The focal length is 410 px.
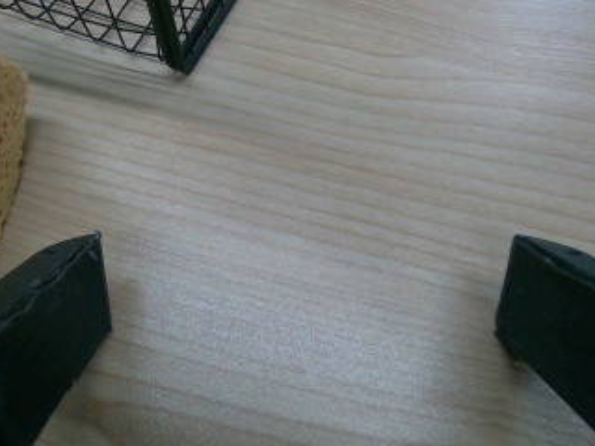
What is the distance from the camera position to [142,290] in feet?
0.328

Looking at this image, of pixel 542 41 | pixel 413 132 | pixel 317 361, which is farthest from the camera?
pixel 542 41

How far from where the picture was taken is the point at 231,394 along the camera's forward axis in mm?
91

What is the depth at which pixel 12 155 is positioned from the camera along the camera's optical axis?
10.7 cm

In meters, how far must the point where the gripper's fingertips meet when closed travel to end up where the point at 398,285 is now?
0.028

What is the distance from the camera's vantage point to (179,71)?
128 mm

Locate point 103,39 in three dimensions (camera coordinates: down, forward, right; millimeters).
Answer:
(-63, 134, -67)

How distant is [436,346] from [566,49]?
11.7 centimetres

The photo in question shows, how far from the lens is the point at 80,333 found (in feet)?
0.233

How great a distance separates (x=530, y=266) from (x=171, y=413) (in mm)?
80

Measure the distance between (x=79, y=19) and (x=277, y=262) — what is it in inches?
4.60

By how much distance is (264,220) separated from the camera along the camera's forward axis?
0.361ft

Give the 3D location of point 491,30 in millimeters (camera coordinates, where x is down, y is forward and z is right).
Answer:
(-68, 148, 68)

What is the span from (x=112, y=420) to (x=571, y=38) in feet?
0.608

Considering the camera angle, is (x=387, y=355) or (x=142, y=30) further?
(x=142, y=30)

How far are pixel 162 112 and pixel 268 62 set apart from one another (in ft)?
0.129

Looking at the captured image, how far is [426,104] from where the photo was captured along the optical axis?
0.427ft

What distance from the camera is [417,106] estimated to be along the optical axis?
130mm

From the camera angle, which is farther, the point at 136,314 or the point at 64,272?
the point at 136,314

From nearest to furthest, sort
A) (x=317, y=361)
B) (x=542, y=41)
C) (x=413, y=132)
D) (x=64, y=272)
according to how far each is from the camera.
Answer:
(x=64, y=272) < (x=317, y=361) < (x=413, y=132) < (x=542, y=41)

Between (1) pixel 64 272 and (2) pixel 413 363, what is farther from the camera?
(2) pixel 413 363

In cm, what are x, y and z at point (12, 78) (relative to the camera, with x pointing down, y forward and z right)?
(-4.0, 10.6, -8.0)

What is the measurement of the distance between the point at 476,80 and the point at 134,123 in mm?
111

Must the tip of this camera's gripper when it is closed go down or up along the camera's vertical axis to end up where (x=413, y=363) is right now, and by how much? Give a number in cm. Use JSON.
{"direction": "down", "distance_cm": 2.7}

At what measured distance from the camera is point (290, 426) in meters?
0.089

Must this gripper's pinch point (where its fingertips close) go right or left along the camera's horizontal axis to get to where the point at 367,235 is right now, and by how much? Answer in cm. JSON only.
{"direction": "right", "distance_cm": 1.8}

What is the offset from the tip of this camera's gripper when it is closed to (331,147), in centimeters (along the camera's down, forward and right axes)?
(-2.9, 0.8, 1.0)
